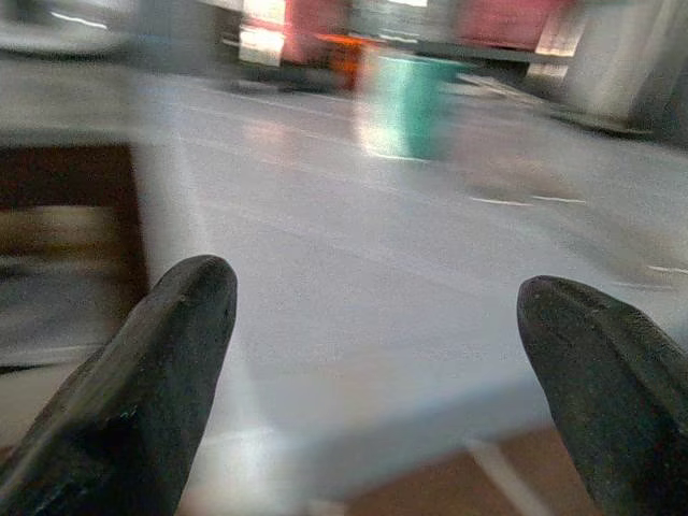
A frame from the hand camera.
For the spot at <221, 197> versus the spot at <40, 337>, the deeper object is the spot at <40, 337>.
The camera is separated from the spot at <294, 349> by 0.187 m.
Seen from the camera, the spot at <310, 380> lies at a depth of 0.173 m.
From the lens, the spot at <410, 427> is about 0.170 m away.
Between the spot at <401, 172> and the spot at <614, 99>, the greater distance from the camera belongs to the spot at <614, 99>.
